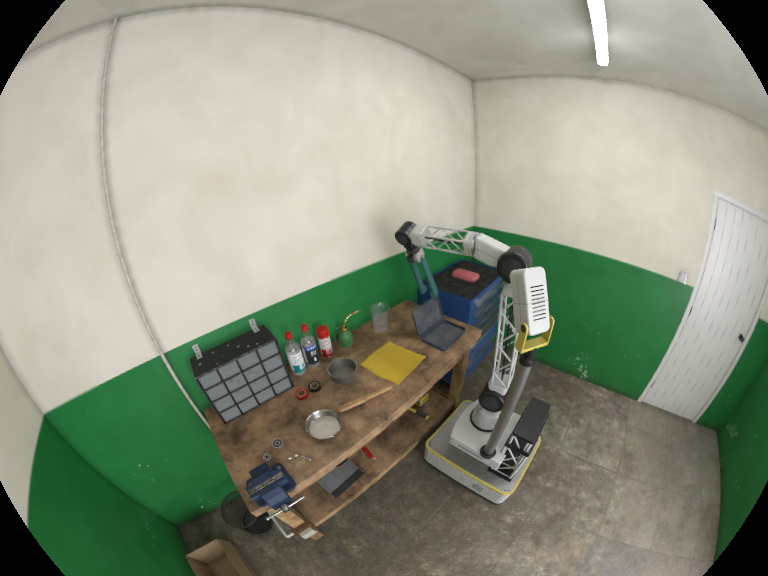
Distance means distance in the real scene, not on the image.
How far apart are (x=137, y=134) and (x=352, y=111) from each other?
40.13 inches

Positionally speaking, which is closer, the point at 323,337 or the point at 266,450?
the point at 266,450

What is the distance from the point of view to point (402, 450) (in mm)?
1417

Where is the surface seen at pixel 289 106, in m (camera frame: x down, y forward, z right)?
(-0.803, 0.897, -0.418)

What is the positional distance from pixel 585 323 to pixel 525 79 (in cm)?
219.0

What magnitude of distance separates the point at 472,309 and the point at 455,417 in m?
0.759

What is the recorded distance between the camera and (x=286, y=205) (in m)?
1.062

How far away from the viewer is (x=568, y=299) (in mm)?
1908

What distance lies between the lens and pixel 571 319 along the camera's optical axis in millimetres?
1932

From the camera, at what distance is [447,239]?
1016 millimetres

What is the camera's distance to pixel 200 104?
63.4 centimetres

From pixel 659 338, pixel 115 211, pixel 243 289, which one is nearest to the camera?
pixel 115 211

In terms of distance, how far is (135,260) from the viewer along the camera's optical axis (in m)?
0.644

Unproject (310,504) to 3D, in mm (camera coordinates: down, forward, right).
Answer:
(1231, 1069, -418)

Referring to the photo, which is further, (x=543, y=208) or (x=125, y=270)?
(x=543, y=208)

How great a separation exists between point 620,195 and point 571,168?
1.496 feet

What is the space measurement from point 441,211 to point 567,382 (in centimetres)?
203.8

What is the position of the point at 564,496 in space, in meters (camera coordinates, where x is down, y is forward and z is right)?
(1.420, 1.041, 1.229)

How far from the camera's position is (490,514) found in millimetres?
1091

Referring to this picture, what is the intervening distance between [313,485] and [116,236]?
1589mm

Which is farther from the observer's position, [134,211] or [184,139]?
[184,139]

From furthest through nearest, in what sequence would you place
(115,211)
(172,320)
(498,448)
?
(498,448) → (172,320) → (115,211)

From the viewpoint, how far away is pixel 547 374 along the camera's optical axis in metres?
2.131
